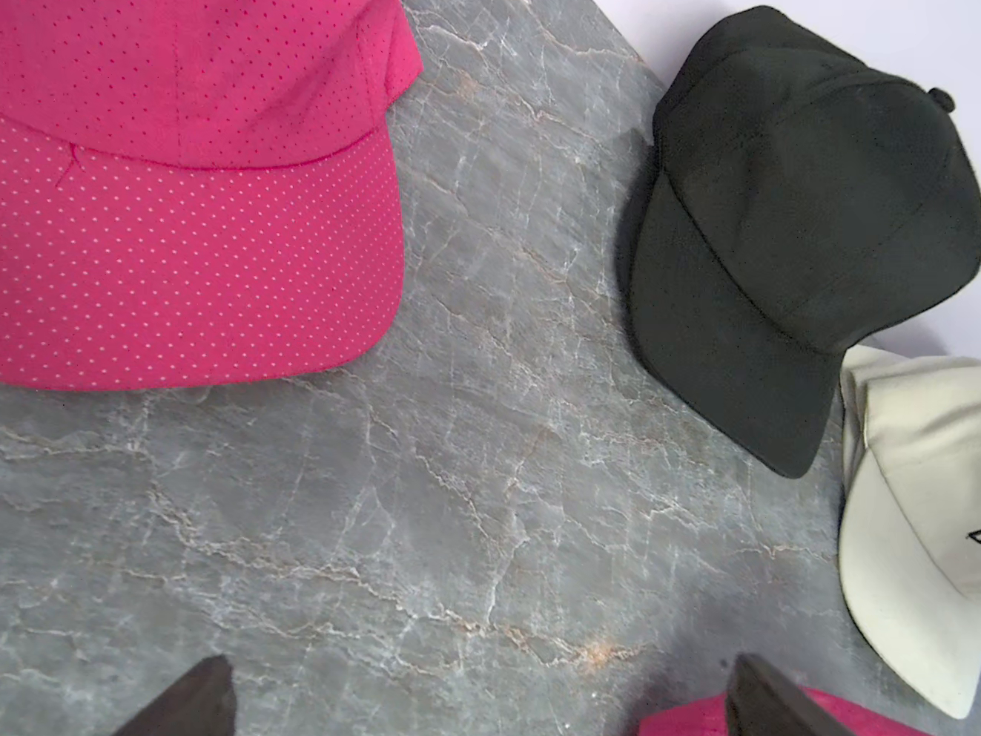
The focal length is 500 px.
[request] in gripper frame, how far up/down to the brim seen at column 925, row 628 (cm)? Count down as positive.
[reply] 19.6
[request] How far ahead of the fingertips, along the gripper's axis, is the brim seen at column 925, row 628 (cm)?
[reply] 17.6
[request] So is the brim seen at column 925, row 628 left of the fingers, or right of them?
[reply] right
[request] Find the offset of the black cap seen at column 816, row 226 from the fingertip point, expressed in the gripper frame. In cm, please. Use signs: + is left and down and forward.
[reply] -18.4, -4.5, 21.3
